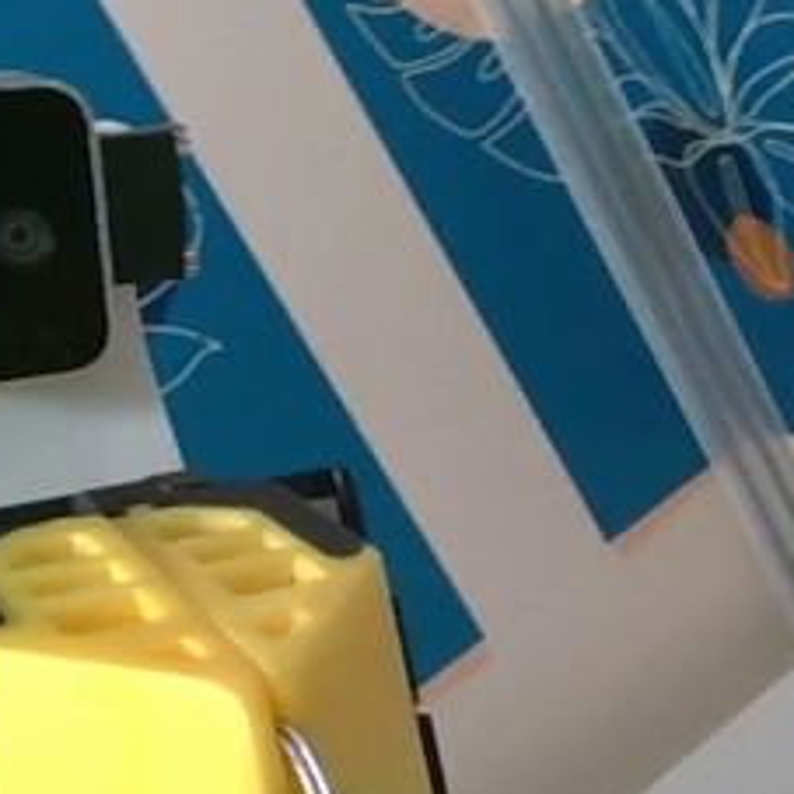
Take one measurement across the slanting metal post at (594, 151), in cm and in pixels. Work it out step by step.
Actual size ≈ 5.5 cm
Edge pixels: (559, 170), (637, 130)
Size in pixels = √((637 − 559)² + (170 − 130)²) = 88 px
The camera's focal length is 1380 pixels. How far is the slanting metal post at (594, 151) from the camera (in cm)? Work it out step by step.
Depth = focal length × actual size ÷ size in pixels = 1380 × 5.5 ÷ 88 = 86.2 cm
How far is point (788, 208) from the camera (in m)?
0.797
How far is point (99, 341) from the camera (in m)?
0.205
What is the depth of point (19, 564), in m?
0.165
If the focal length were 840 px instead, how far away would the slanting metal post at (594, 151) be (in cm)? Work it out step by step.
Depth = focal length × actual size ÷ size in pixels = 840 × 5.5 ÷ 88 = 52.5 cm
